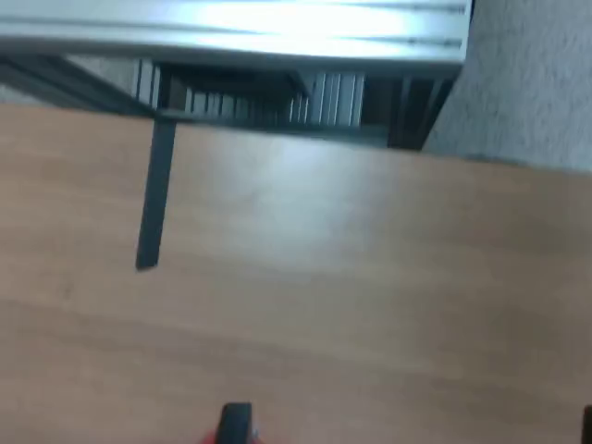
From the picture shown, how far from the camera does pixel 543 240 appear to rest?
52.2 centimetres

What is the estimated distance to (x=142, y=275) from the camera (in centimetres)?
57.9

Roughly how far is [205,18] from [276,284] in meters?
0.27

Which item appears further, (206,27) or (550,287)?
(206,27)

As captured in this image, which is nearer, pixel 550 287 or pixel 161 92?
pixel 550 287

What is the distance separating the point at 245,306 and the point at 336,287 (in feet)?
0.30

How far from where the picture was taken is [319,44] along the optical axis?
54.0cm

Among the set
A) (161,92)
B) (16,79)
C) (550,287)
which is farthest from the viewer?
(161,92)

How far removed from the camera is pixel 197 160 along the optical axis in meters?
0.57

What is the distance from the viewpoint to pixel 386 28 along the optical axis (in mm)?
532

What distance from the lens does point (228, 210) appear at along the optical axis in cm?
56.7

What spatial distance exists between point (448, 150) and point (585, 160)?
1.085 feet

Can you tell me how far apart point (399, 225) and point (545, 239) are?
5.16 inches

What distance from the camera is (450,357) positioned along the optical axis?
532mm

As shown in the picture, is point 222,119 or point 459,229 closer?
point 459,229

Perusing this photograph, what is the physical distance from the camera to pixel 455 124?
1.47m

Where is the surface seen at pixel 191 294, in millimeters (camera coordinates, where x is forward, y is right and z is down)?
(571, -105, 72)

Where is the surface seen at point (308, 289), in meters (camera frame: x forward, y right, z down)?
(0.553, 0.013, 0.064)

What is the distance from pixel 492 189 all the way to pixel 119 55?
1.313 feet

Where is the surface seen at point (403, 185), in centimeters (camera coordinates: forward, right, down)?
(54.1, 10.4, -3.7)

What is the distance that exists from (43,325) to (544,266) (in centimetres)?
49.9

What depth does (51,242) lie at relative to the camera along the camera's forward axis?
595 mm

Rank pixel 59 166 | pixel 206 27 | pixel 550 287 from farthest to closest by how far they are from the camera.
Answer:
pixel 59 166 > pixel 206 27 > pixel 550 287
